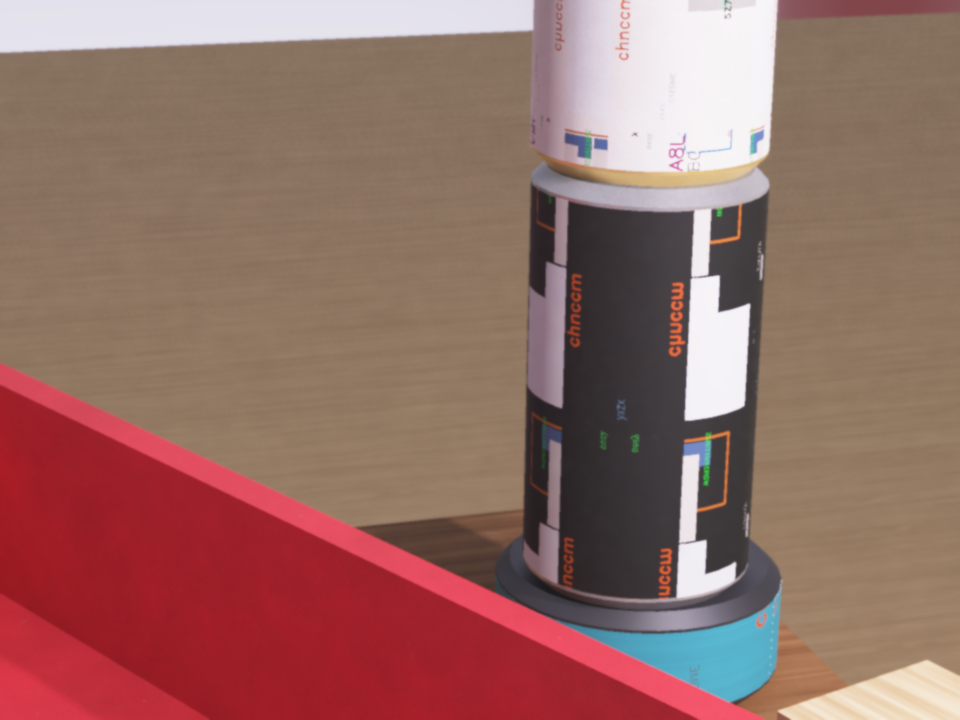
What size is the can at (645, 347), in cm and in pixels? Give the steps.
Physical size: about 12.1 cm
Opposite edges: (639, 609), (649, 186)
Size in pixels = sqrt((649 - 639)^2 + (609 - 186)^2) = 423 px
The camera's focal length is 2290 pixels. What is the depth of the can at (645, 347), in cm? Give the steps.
Depth = focal length * physical size / size in pixels = 2290 * 12.1 / 423 = 65.5 cm
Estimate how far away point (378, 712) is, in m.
0.587
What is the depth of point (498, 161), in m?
4.026
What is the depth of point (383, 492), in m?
2.520
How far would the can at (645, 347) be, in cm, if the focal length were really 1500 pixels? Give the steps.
Depth = focal length * physical size / size in pixels = 1500 * 12.1 / 423 = 42.9 cm
